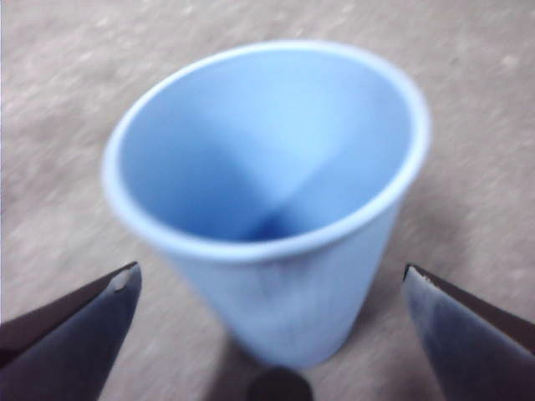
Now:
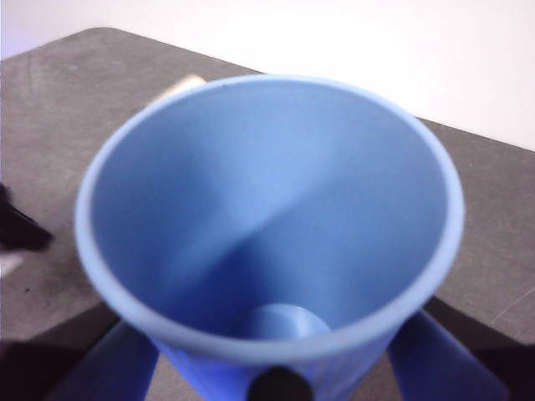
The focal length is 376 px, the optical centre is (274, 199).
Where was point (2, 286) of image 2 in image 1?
out of view
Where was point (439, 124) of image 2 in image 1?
out of view
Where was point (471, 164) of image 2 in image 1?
out of view
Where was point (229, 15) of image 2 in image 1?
out of view
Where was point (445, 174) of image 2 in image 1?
moved
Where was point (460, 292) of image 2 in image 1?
out of view
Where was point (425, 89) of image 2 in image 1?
out of view
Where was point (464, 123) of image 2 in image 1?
out of view
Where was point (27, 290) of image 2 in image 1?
out of view
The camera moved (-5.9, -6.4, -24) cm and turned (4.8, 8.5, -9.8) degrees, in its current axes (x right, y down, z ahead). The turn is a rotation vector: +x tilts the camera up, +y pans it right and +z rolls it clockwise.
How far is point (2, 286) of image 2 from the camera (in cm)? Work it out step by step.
Same point in image 1: out of view, so can't triangulate
Depth ≈ 40.0 cm
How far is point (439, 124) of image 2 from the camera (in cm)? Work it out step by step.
Same point in image 1: out of view, so can't triangulate
Depth ≈ 74.4 cm
